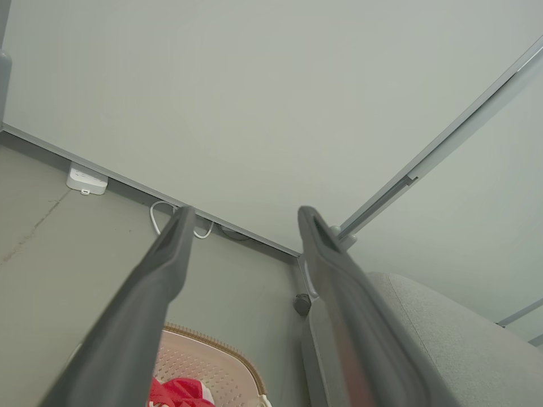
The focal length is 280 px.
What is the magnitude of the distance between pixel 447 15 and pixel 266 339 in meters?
0.86

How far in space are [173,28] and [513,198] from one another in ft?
3.60

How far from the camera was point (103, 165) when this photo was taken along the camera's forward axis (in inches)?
26.98

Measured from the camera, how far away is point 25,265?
492 mm

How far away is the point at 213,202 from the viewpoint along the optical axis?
79.7cm

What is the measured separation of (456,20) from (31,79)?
0.92 metres

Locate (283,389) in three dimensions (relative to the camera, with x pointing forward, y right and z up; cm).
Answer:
(65.7, 2.9, -43.9)

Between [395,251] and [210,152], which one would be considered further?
[395,251]

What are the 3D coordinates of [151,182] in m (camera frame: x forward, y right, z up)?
(0.732, -0.324, 0.056)

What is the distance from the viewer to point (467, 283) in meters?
1.18

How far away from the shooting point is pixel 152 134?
65.1 centimetres

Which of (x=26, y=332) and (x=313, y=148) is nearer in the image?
(x=26, y=332)

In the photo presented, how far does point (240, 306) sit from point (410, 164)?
61.6cm

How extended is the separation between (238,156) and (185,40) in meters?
0.29

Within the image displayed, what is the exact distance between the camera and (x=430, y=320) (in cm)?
54.8

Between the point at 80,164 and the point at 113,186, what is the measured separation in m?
0.11

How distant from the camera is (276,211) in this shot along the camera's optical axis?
0.85m

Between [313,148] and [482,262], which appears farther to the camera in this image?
[482,262]

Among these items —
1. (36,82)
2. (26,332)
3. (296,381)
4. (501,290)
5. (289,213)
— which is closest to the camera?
(26,332)

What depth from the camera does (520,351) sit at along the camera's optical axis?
69.1cm

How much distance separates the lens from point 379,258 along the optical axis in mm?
1034

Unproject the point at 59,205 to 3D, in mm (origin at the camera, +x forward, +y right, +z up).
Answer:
(622, -504, -5)

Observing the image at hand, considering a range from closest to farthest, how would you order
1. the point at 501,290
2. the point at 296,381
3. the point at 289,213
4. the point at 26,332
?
the point at 26,332, the point at 296,381, the point at 289,213, the point at 501,290
